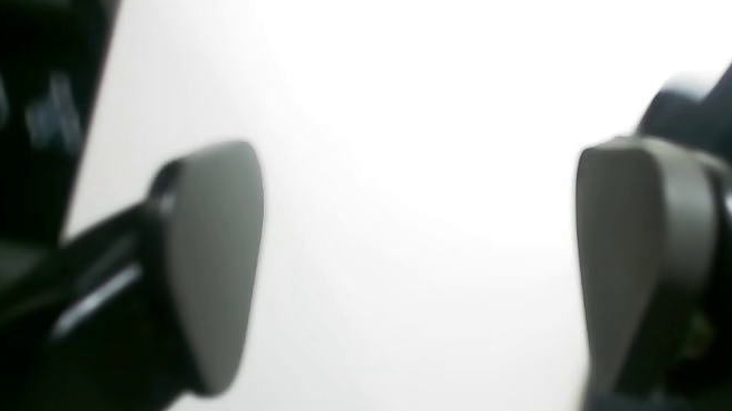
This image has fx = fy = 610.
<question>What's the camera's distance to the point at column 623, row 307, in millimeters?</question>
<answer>Roughly 82 millimeters.</answer>
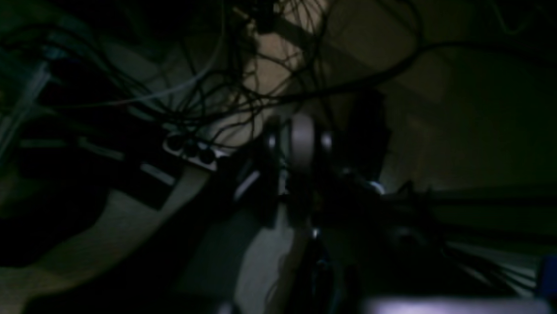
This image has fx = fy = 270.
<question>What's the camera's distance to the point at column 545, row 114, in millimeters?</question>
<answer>Roughly 278 millimeters.</answer>
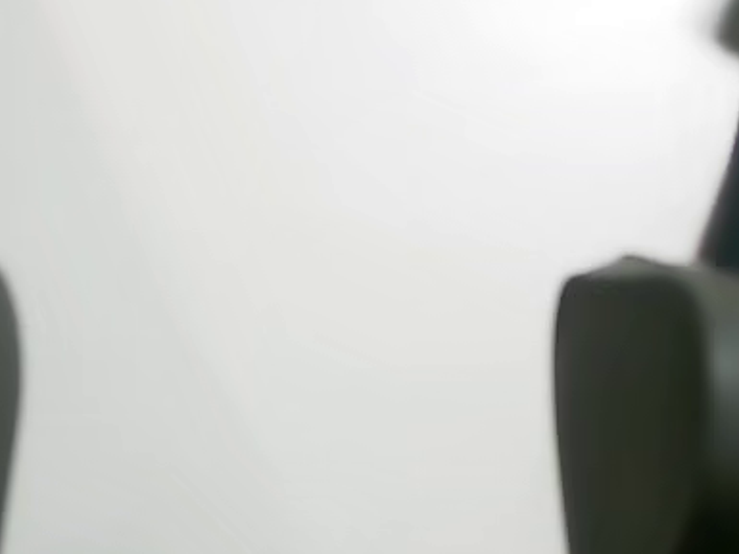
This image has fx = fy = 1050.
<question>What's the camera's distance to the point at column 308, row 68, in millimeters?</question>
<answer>Roughly 193 millimeters.</answer>
